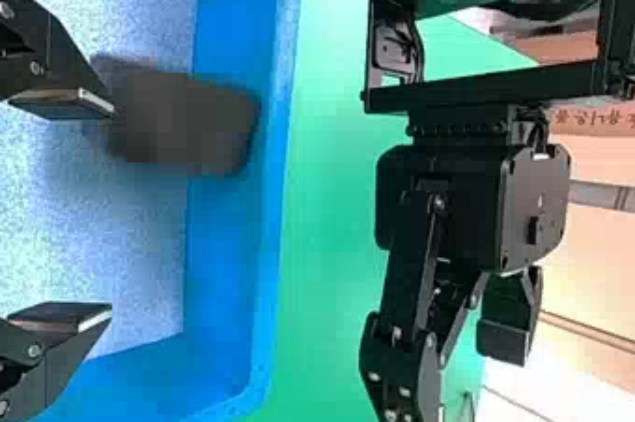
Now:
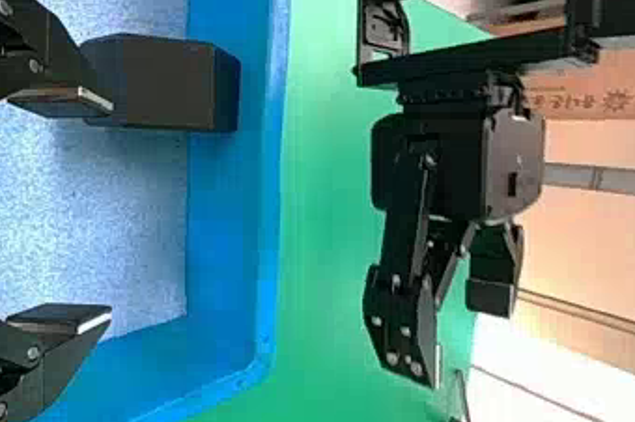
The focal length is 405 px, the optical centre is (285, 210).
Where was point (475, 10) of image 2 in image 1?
[498, 22]
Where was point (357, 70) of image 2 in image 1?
[365, 94]
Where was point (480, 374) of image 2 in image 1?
[492, 396]
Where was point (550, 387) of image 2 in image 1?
[567, 414]
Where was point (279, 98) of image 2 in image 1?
[283, 114]
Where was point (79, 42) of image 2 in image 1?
[82, 49]
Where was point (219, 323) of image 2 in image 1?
[216, 344]
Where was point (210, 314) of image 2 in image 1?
[207, 334]
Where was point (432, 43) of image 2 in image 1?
[451, 58]
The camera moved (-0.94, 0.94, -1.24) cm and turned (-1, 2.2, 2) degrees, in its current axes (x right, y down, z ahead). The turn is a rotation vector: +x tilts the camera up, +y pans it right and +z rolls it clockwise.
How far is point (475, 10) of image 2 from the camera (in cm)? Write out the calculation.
In image 1: (498, 22)
Lens distortion: small
Without the rotation = (498, 22) rotated by (1, -2.2, -2) degrees = (474, 10)
Shift in x = 474 − 475 = -1 px, too small to triangulate
Depth ≈ 208.1 cm
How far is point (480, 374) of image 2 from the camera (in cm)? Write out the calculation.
In image 1: (492, 396)
Lens distortion: small
Without the rotation = (492, 396) rotated by (1, -2.2, -2) degrees = (477, 377)
Shift in x = 477 − 480 = -3 px, too small to triangulate
Depth ≈ 139.6 cm
